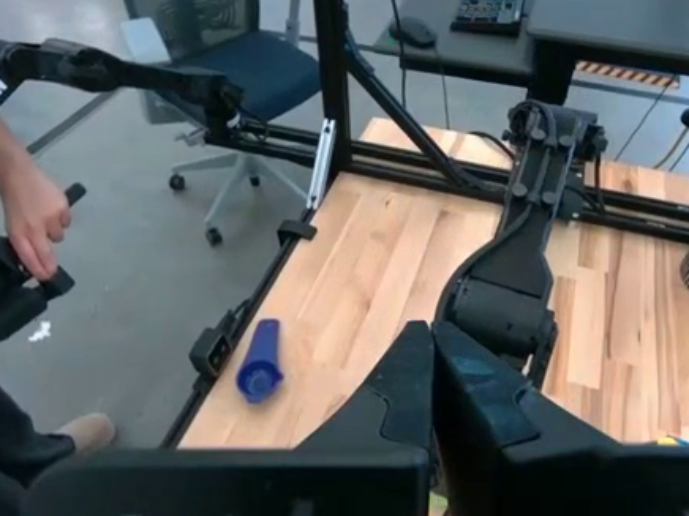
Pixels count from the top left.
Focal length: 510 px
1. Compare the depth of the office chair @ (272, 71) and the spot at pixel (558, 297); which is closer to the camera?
the spot at pixel (558, 297)
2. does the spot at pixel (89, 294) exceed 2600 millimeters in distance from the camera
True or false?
false
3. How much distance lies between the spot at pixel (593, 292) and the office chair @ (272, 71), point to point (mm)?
approximately 1434 millimeters
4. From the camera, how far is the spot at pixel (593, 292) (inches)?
approximately 28.7 inches
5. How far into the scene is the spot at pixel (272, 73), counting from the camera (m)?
approximately 1.806 meters
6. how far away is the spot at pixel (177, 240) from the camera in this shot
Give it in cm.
approximately 201.4 centimeters
